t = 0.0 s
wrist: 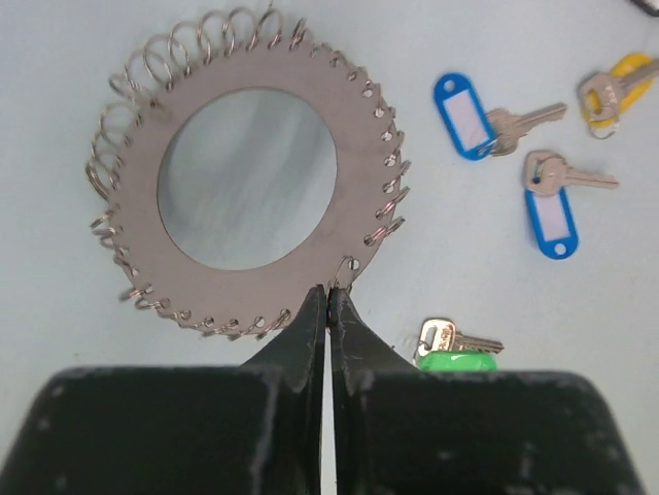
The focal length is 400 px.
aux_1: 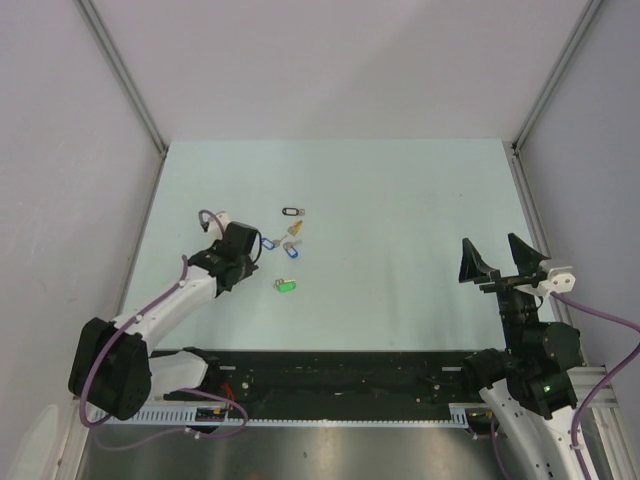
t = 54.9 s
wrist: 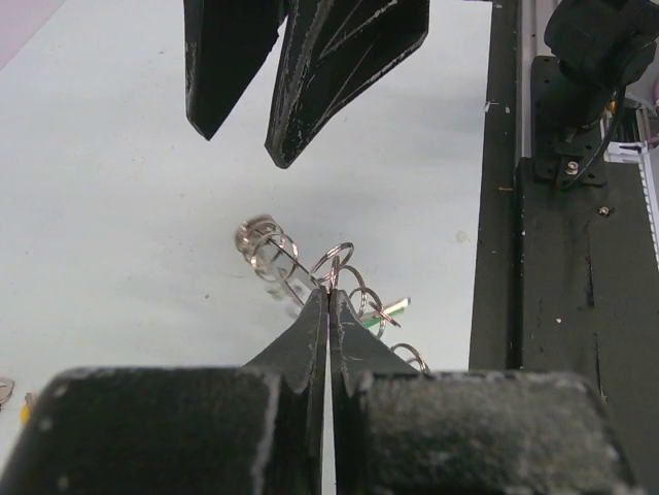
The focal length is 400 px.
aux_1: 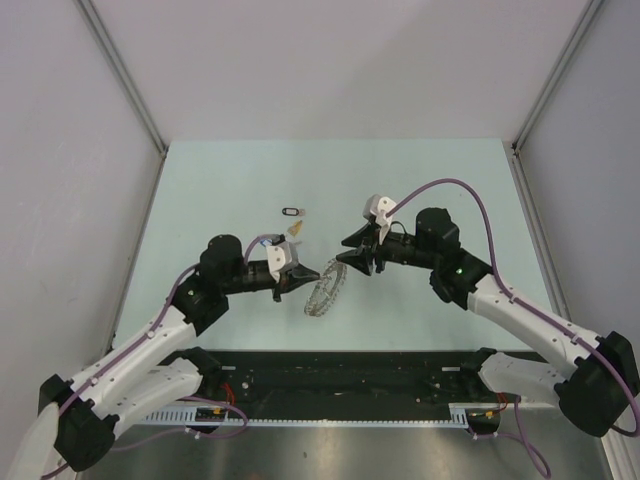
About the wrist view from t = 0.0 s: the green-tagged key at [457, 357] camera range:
23.5 cm
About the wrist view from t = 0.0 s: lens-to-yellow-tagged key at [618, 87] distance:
22.3 cm
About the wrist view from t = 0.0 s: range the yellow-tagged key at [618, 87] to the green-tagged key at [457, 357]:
17.7 cm
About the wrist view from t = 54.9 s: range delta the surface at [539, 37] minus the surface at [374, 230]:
12.5 cm
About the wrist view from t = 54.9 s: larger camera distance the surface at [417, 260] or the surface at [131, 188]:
the surface at [131, 188]
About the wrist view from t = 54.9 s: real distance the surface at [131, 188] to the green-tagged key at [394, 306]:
33.3 cm
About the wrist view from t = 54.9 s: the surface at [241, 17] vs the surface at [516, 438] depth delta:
12.3 cm
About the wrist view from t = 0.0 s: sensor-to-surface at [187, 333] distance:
22.2 cm
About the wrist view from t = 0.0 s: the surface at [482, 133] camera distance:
21.8 cm
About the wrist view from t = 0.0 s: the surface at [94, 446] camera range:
3.1 cm
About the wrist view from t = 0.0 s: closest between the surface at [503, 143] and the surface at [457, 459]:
the surface at [457, 459]
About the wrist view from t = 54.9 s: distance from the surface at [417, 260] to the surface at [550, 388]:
36.9 cm
